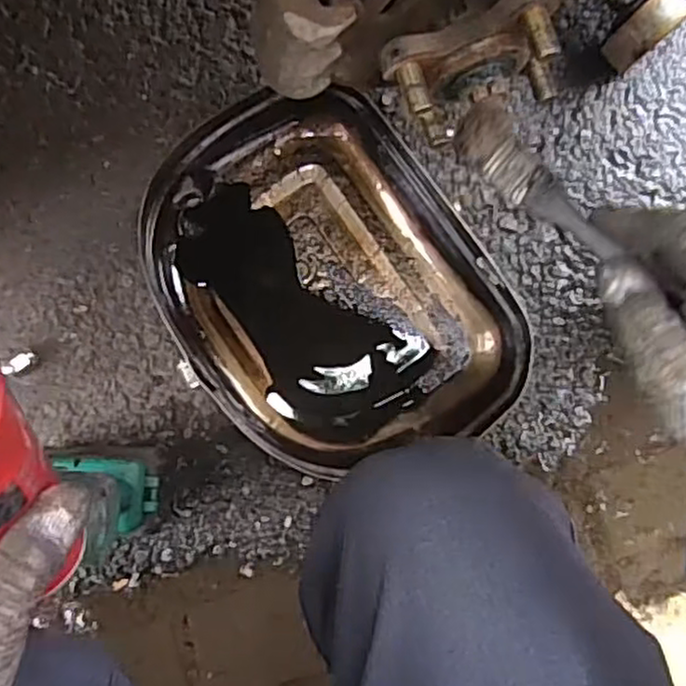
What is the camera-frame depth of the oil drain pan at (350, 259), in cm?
65.3
